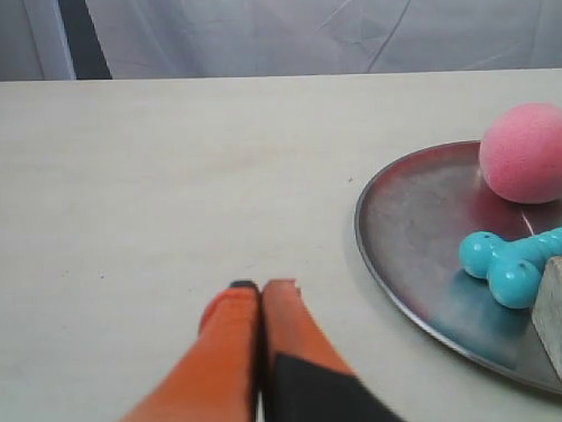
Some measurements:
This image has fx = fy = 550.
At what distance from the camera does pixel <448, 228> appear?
It's about 430 mm away.
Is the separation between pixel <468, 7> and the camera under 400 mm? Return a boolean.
False
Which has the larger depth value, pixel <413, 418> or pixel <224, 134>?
Pixel <224, 134> is deeper.
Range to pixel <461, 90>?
648 mm.
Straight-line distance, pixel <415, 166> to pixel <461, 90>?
Approximately 214 mm.
